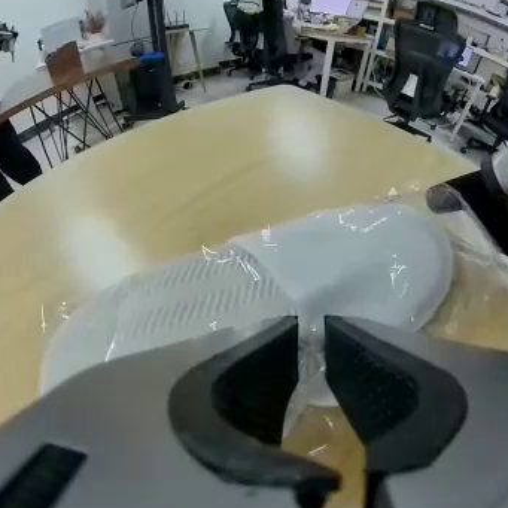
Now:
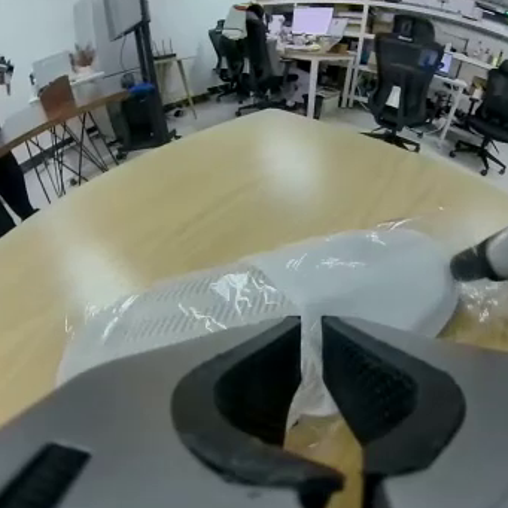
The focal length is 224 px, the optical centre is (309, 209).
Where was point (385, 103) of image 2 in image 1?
[400, 91]
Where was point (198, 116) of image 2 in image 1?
[208, 89]
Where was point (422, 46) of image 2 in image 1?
[442, 37]
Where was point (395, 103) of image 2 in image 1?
[411, 92]
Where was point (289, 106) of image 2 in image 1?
[302, 85]
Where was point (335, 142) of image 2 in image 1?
[347, 126]
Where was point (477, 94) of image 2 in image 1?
[494, 92]
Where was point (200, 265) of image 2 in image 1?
[201, 243]
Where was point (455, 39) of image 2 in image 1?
[476, 33]
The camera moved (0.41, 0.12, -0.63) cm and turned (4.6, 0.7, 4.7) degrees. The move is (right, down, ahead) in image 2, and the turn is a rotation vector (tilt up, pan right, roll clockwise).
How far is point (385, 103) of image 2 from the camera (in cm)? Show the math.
Same point in image 1: (400, 91)
Lens distortion: too large to triangulate
Depth ≈ 160.8 cm
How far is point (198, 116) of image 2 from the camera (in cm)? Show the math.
Same point in image 1: (208, 89)
Lens distortion: too large to triangulate
Depth ≈ 240.2 cm
